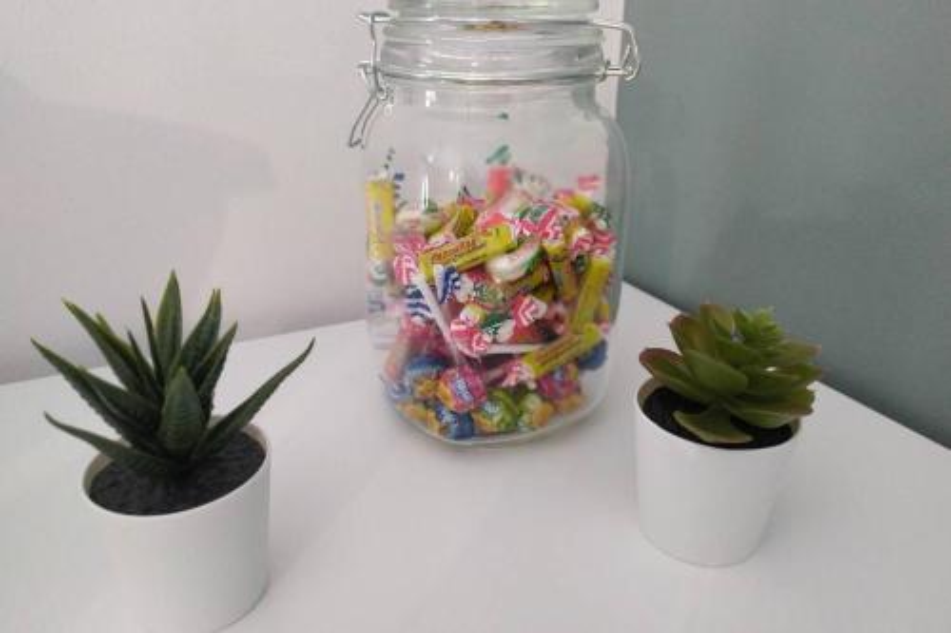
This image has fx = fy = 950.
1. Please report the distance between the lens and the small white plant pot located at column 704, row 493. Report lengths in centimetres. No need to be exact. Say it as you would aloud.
thirty-six centimetres
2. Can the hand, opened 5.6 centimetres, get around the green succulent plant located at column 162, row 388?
no
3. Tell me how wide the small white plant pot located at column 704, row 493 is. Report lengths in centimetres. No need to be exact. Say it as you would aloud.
seven centimetres
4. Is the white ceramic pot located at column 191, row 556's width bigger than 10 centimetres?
no
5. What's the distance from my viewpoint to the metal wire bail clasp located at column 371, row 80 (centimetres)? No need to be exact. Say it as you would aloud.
forty-seven centimetres
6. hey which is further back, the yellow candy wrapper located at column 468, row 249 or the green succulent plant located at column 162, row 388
the yellow candy wrapper
